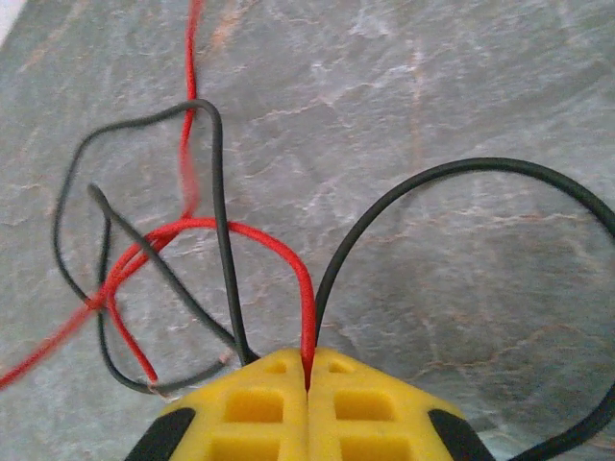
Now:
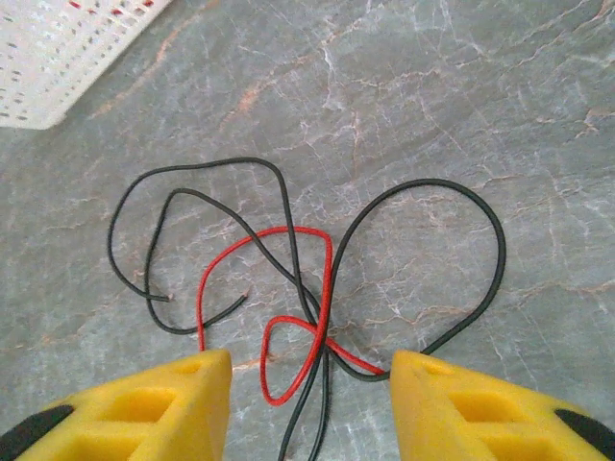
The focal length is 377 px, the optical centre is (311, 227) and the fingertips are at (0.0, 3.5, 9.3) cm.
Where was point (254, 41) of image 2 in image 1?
out of view
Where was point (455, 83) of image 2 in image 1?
out of view
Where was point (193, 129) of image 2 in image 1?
[148, 82]
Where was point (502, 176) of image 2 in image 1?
out of view
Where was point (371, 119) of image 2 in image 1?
[447, 52]
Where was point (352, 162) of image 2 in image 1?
[409, 137]
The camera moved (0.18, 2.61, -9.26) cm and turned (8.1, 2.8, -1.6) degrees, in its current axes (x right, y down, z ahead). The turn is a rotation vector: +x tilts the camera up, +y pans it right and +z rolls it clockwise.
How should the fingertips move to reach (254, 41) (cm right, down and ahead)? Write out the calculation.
Same point in image 1: out of view, so can't triangulate
Depth ≈ 26.0 cm
Right of the camera = (x - centre x) × depth / focal length = (254 - 311) × 26.0 / 377 = -3.9 cm
Down from the camera = (y - centre y) × depth / focal length = (41 - 227) × 26.0 / 377 = -12.8 cm
From the fingertips = (right, down, depth) - fingertips = (-3.9, -12.8, 26.0) - (0.0, 3.5, 9.3) = (-3.9, -16.3, 16.7) cm
Between the fingers? no
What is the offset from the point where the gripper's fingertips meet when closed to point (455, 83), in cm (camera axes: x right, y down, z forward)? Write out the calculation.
Same point in image 1: out of view, so can't triangulate
Depth ≈ 18.9 cm
Right of the camera = (x - centre x) × depth / focal length = (455 - 311) × 18.9 / 377 = 7.2 cm
Down from the camera = (y - centre y) × depth / focal length = (83 - 227) × 18.9 / 377 = -7.2 cm
From the fingertips = (right, down, depth) - fingertips = (7.2, -7.2, 18.9) - (0.0, 3.5, 9.3) = (7.2, -10.7, 9.6) cm
Between the fingers? no
